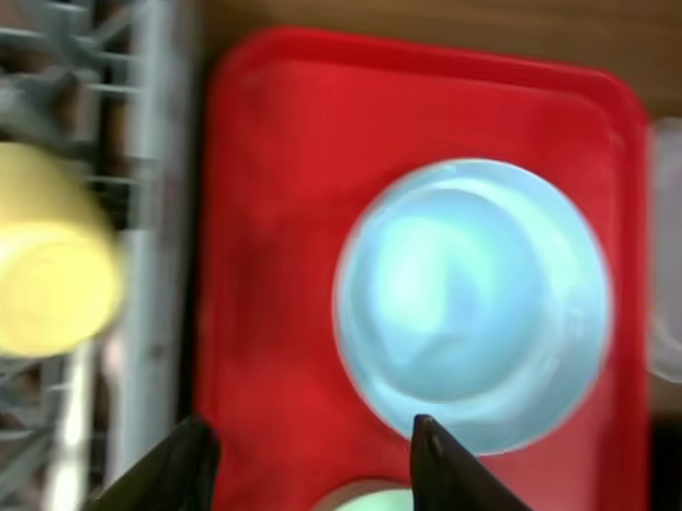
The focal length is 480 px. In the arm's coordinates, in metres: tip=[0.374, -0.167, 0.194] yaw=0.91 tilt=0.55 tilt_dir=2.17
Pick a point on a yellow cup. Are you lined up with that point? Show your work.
Yellow cup: at (8, 230)
Where the gripper would land: (252, 343)
Error right in the picture ≈ -0.091 m
Error up in the picture ≈ 0.051 m
Picture right, in the arm's axes = (cos(yaw), sin(yaw)) = (cos(0.91), sin(0.91)) = (0.614, 0.790)
Picture up, in the arm's axes = (-sin(yaw), cos(yaw)) = (-0.790, 0.614)
Move = error right × picture right + error up × picture up = -0.091 × (0.614, 0.790) + 0.051 × (-0.790, 0.614) = (-0.096, -0.041) m
Goal = tip + move = (0.374, -0.167) + (-0.096, -0.041) = (0.278, -0.208) m
Distance to move = √((-0.096)² + (-0.041)²) = 0.104 m
Lined up (within 0.02 m)? 0.104 ≥ 0.02, so no
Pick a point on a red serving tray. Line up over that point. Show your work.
Red serving tray: at (341, 109)
Where the gripper would land: (252, 343)
Error right in the picture ≈ 0.054 m
Error up in the picture ≈ 0.149 m
Picture right, in the arm's axes = (cos(yaw), sin(yaw)) = (cos(0.91), sin(0.91)) = (0.614, 0.790)
Picture up, in the arm's axes = (-sin(yaw), cos(yaw)) = (-0.790, 0.614)
Move = error right × picture right + error up × picture up = 0.054 × (0.614, 0.790) + 0.149 × (-0.790, 0.614) = (-0.085, 0.134) m
Goal = tip + move = (0.374, -0.167) + (-0.085, 0.134) = (0.289, -0.033) m
Distance to move = √((-0.085)² + 0.134²) = 0.159 m
Already lined up (within 0.02 m)? 0.159 ≥ 0.02, so no
